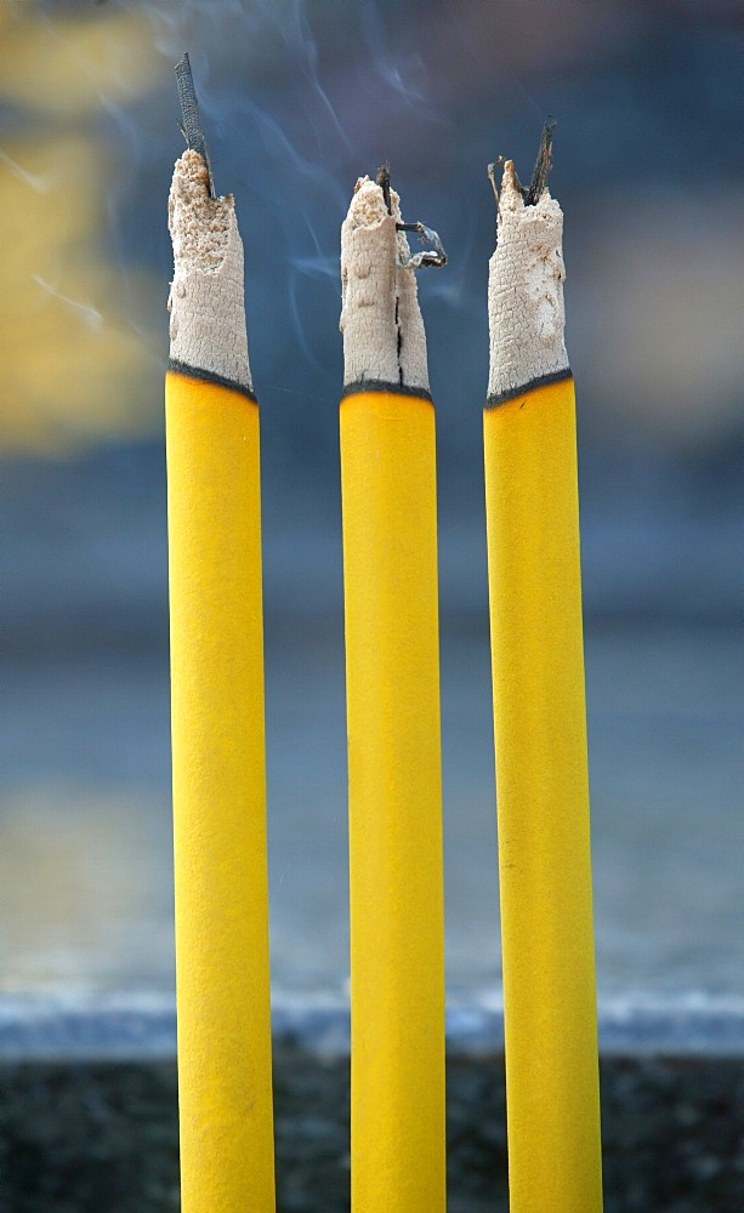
longest extent of the white ash tip located at (524,291) ... 0.8 inches.
object length the burnt incense tip located at (192,115) ... 0.5 inches.
the white ash tip located at (524,291) width across ... 0.3 inches.
